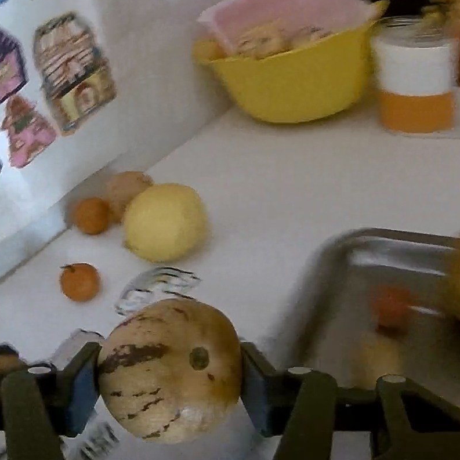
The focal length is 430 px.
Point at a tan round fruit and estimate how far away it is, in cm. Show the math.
Position in the image: (169, 370)
Edges: (97, 371), (241, 371)
Size in the image = 241 - 97 = 144 px
Actual size ≈ 4.1 cm
Distance from the camera = focal length · actual size / size in the image = 430 · 4.1 / 144 = 12.2 cm
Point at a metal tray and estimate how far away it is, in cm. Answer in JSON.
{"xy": [446, 355], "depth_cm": 18.9}
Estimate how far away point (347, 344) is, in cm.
21.8
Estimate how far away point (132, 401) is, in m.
0.11
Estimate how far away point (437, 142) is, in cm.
34.5
